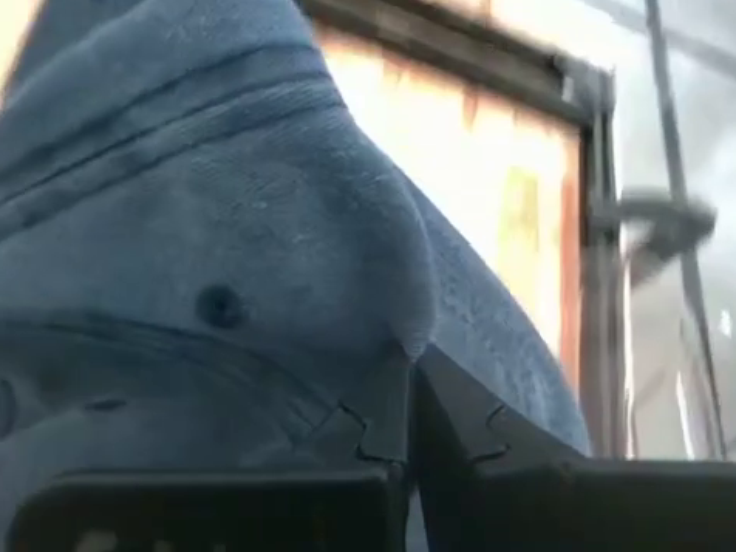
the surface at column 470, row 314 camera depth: 12.1 centimetres
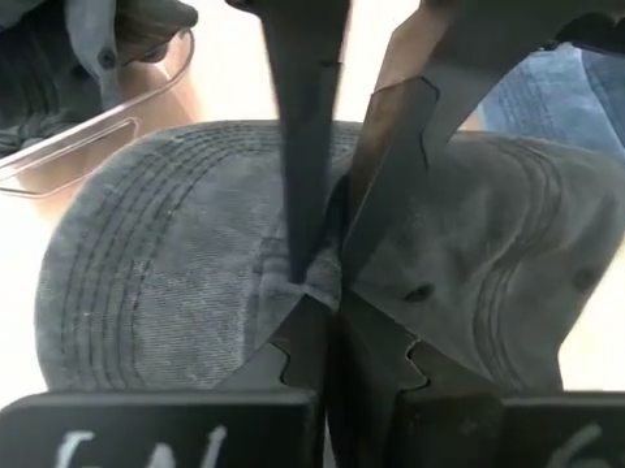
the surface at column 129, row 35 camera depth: 21.0 centimetres
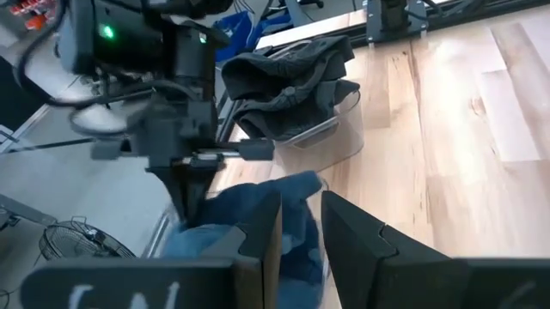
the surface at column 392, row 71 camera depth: 56.5 centimetres
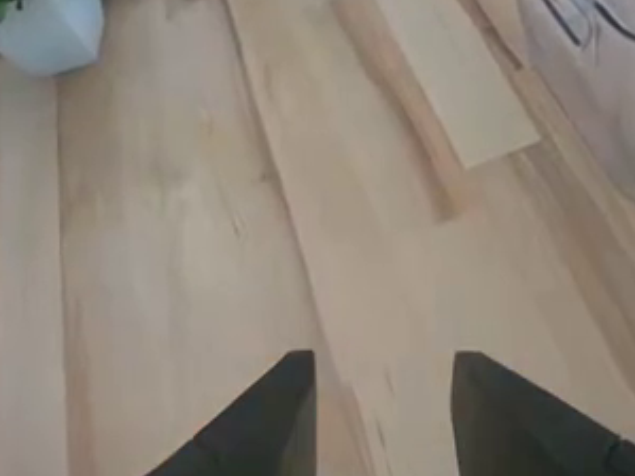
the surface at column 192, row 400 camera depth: 32.5 centimetres
